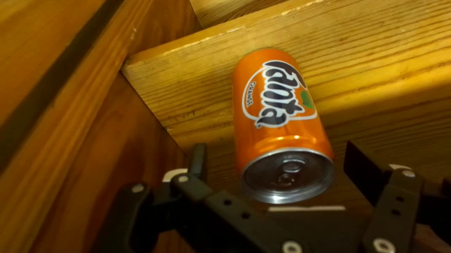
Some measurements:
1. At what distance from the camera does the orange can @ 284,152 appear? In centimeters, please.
13.8
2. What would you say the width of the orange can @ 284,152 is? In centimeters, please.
5.4
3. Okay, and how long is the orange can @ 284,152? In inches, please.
4.5
